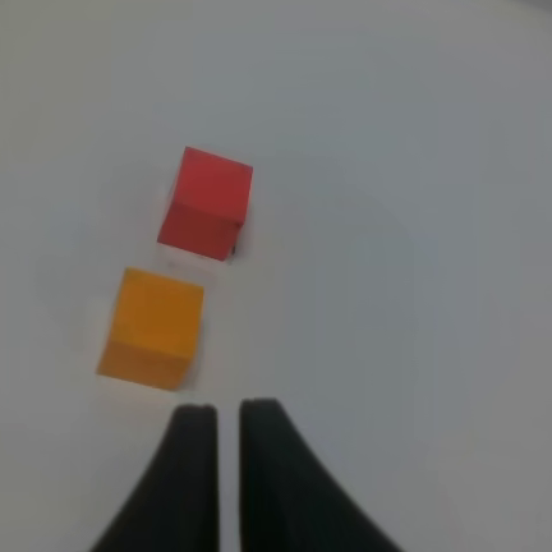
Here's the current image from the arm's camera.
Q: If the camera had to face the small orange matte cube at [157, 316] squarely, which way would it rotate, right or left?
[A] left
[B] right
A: A
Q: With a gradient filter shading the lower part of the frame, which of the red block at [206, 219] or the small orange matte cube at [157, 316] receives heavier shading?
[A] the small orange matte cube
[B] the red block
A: A
